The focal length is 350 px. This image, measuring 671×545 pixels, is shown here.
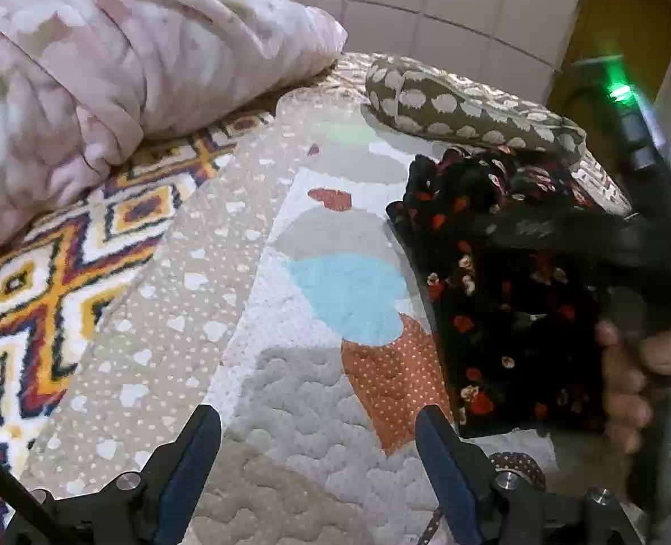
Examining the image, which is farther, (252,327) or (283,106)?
(283,106)

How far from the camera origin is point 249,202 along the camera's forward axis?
0.308 m

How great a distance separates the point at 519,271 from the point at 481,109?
16.37 inches

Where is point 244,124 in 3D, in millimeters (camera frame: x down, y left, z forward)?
(-223, 130, 468)

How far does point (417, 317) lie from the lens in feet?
0.814

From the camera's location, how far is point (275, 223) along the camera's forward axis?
0.291m

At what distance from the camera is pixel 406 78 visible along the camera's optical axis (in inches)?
17.67

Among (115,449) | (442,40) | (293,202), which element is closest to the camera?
(115,449)

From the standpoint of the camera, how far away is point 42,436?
130 mm

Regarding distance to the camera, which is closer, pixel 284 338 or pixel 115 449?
pixel 115 449

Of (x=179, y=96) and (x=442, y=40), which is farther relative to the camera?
(x=442, y=40)

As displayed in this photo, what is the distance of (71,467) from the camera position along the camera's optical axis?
0.124 meters

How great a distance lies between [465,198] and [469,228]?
24 millimetres

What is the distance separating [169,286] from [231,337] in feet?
0.212

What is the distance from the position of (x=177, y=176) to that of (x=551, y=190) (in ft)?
1.218

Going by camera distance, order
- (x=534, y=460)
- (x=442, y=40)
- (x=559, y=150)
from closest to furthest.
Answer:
(x=534, y=460), (x=559, y=150), (x=442, y=40)

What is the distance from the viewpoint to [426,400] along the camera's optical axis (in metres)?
0.201

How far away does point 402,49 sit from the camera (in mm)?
1662

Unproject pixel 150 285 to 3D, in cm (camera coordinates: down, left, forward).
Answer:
(0.6, 13.3, 22.5)

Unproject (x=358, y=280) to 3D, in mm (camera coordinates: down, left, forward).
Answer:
(6, -17, 263)

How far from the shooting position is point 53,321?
0.194 m

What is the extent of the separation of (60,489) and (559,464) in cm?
31.2

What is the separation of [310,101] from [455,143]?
0.251 meters
